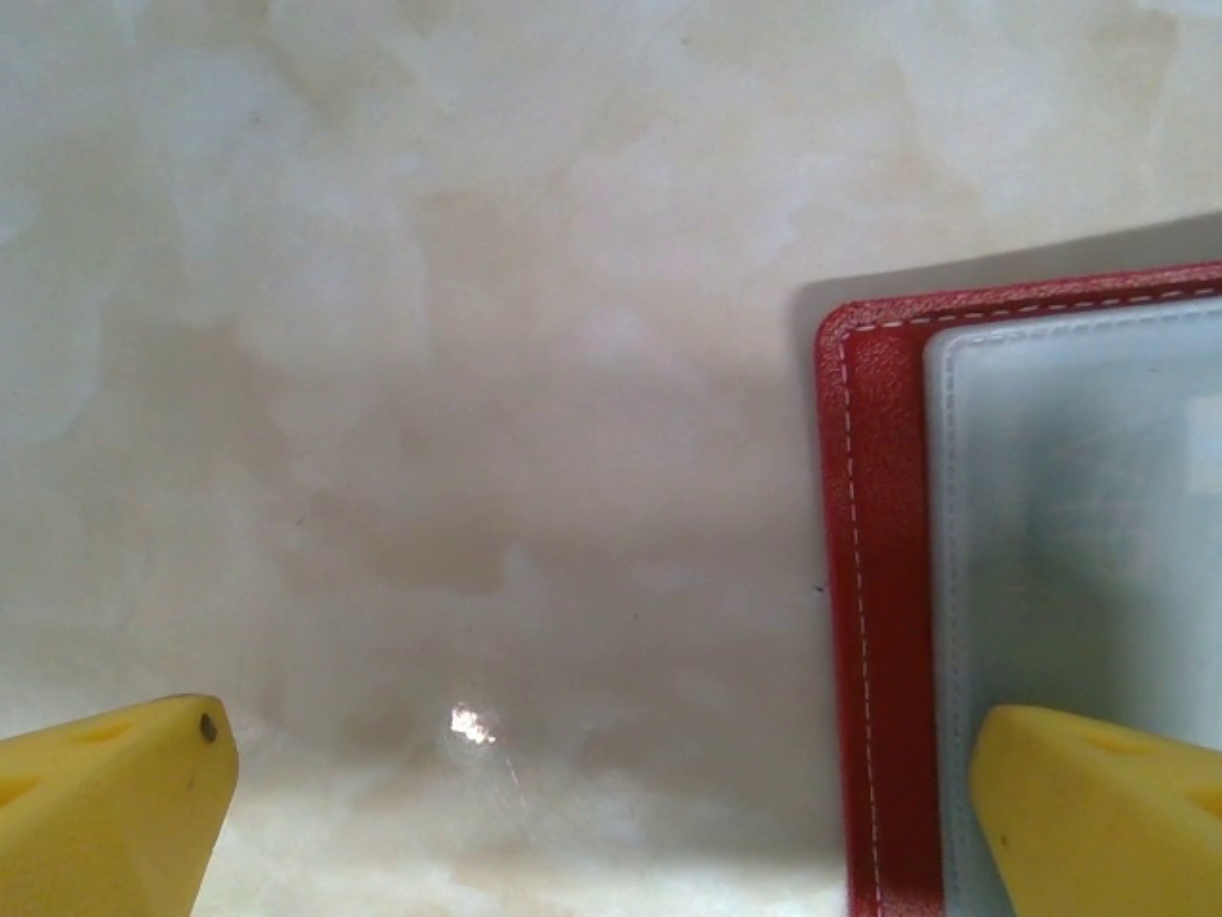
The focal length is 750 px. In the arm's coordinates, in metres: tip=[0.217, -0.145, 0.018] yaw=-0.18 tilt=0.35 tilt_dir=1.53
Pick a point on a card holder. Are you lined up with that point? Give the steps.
Card holder: pixel (869, 575)
Where the gripper would land: (608, 703)
Offset right in the picture: about 0.033 m
Offset up in the picture: about 0.019 m
Picture right, in the arm's axes = (cos(yaw), sin(yaw)) = (cos(-0.18), sin(-0.18)) = (0.984, -0.179)
Picture up, in the arm's axes = (-sin(yaw), cos(yaw)) = (0.179, 0.984)
Move = offset right * picture right + offset up * picture up = 0.033 * (0.984, -0.179) + 0.019 * (0.179, 0.984) = (0.036, 0.013) m
Target = tip + move = (0.217, -0.145) + (0.036, 0.013) = (0.253, -0.132) m
Length of the move = sqrt(0.036^2 + 0.013^2) = 0.038 m
Lined up (within 0.02 m)? 0.038 >= 0.02, so no
